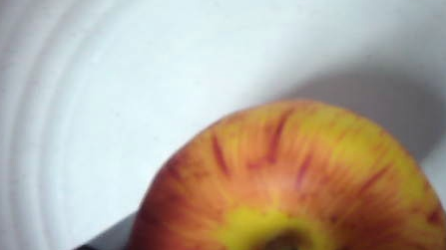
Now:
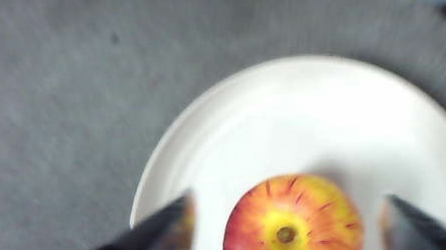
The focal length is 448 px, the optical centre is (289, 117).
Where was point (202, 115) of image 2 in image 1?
out of view
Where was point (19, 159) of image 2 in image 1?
out of view
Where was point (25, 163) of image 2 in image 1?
out of view
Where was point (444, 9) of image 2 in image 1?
out of view
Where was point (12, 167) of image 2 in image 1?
out of view
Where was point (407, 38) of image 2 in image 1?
out of view
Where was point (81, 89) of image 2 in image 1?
out of view
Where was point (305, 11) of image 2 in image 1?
out of view
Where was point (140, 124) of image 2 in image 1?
out of view
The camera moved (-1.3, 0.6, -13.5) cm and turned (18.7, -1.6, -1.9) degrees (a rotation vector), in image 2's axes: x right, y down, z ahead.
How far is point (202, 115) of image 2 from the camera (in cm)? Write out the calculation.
Same point in image 1: out of view, so can't triangulate
Estimated depth ≈ 26.9 cm
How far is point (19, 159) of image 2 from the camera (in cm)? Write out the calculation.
Same point in image 1: out of view, so can't triangulate
Estimated depth ≈ 30.0 cm
